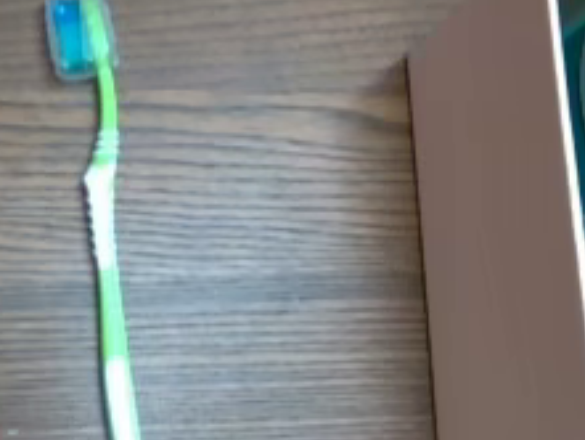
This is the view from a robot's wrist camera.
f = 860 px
Question: How far back from the lens is the surface at 64,324, in mm? Roughly is fine.
Answer: 296

Question: From the camera, how far is the surface at 228,226, in mm? Roughly is fine.
Answer: 320

Question: the depth at the surface at 567,383, in mm? Roughly is fine.
Answer: 244

Question: I need to know: is the surface at 67,231 over 700 millimeters from the camera? Return a boolean.
Answer: false

Question: How far off is the surface at 477,141 from the surface at 64,324, in mm? Roughly is fine.
Answer: 155

Question: how far away is the surface at 46,327 from the camera in this shot
Answer in mm. Roughly is fine.
Answer: 294

Question: Is the surface at 234,120 less than 200 millimeters from the camera? Return a boolean.
Answer: false

Question: Please tell me the depth of the surface at 477,141 as seen from the camera. Answer in mm. Roughly is fine.
Answer: 297

